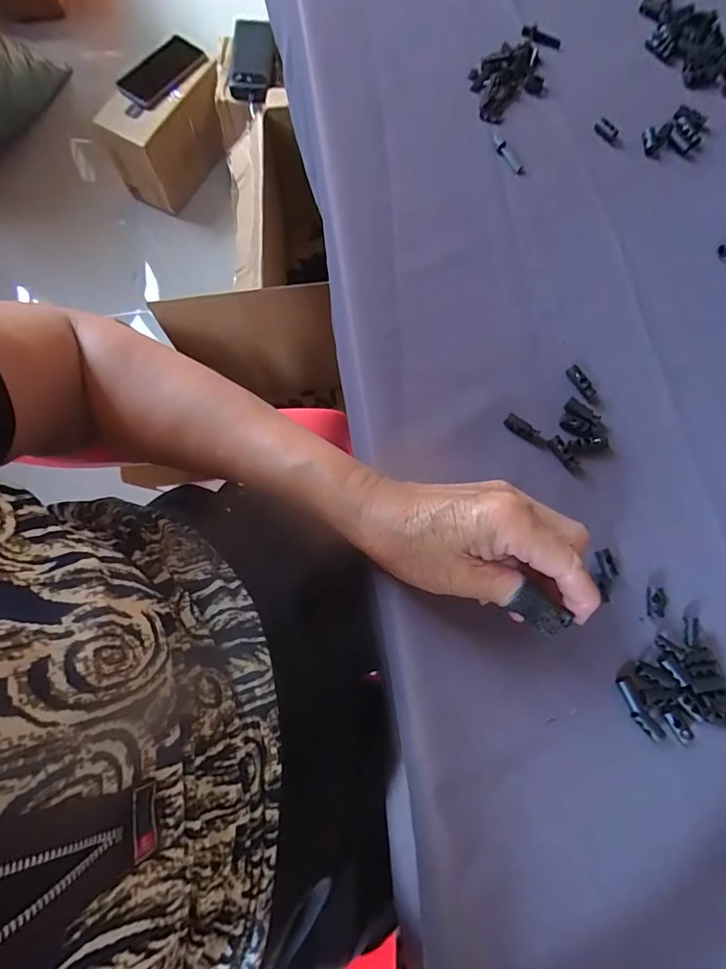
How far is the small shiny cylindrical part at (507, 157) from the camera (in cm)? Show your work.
Edge pixels: (493, 134), (522, 176)
True span ≈ 4.1 cm
Apparent span = √((522 - 493)² + (176 - 134)²) = 51 px
Focal length ≈ 470 px
Distance from the camera = focal length · true span / apparent span = 470 · 4.1 / 51 = 37.8 cm
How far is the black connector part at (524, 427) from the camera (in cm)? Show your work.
Edge pixels: (505, 418), (538, 439)
True span ≈ 2.7 cm
Apparent span = √((538 - 505)² + (439 - 418)²) = 39 px
Distance from the camera = focal length · true span / apparent span = 470 · 2.7 / 39 = 32.5 cm
